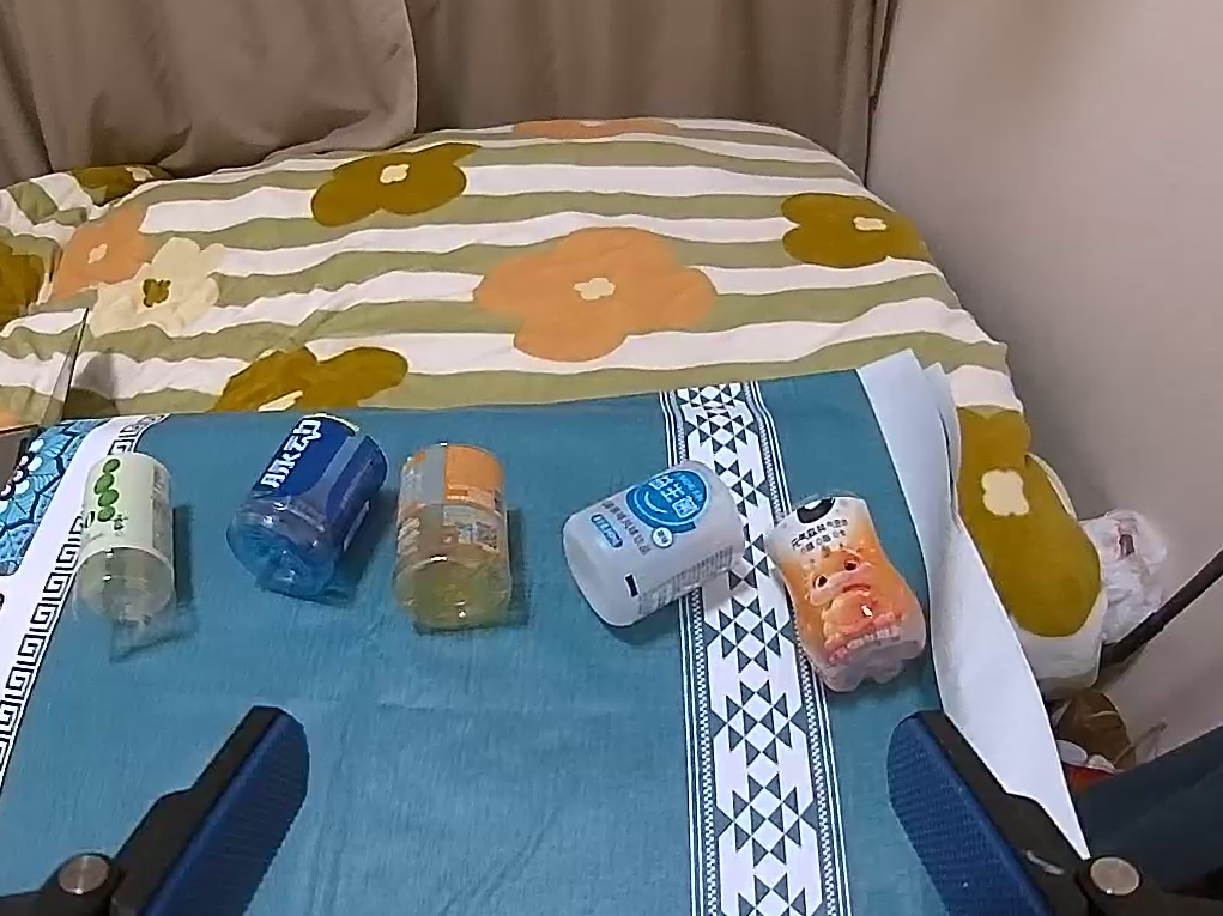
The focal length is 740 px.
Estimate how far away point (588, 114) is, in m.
1.345
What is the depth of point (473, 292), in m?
0.889
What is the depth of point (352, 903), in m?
0.284
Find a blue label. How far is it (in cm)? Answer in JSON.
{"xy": [672, 501], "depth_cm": 35.0}
